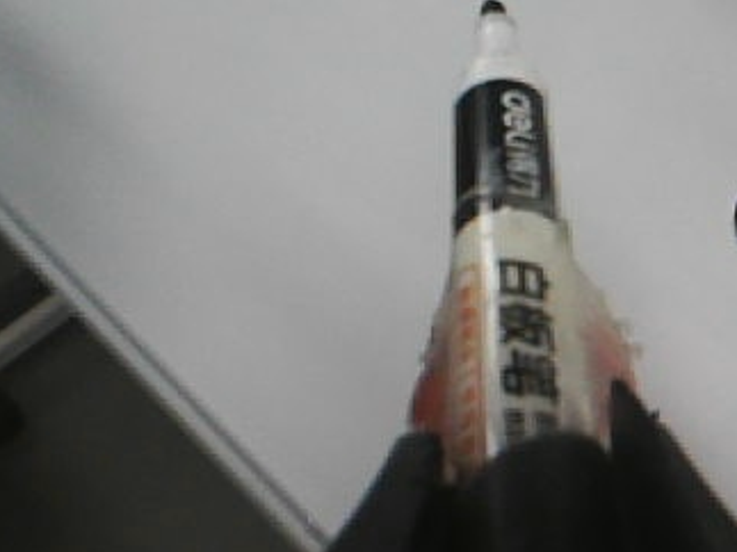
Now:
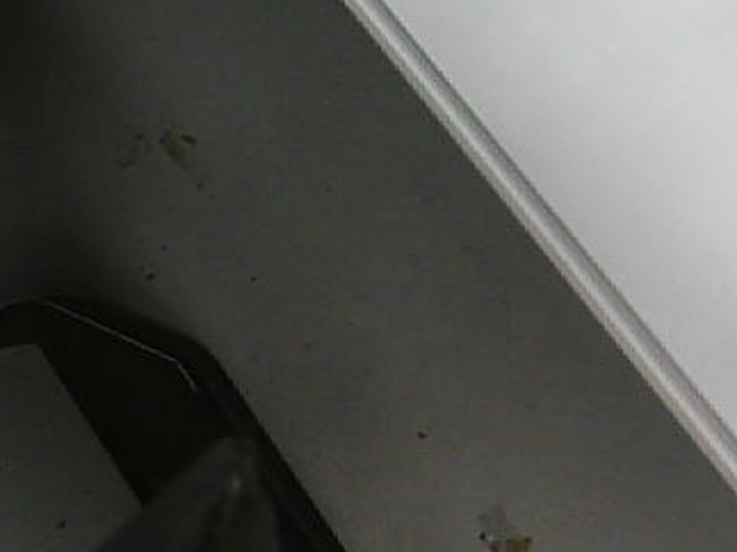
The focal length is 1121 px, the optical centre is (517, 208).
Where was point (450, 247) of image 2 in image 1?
out of view
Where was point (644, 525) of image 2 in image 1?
out of view
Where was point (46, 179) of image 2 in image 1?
out of view
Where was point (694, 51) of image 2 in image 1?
out of view
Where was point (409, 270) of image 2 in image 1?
out of view
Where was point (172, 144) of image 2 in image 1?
out of view
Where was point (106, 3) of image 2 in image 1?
[92, 471]
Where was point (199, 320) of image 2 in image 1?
out of view
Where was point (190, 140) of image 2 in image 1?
out of view
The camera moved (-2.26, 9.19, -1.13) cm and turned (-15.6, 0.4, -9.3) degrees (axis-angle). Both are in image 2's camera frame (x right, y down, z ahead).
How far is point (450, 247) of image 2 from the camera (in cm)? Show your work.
Same point in image 1: out of view, so can't triangulate
Depth ≈ 114.0 cm
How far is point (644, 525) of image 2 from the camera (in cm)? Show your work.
Same point in image 1: out of view, so can't triangulate
Depth ≈ 107.0 cm
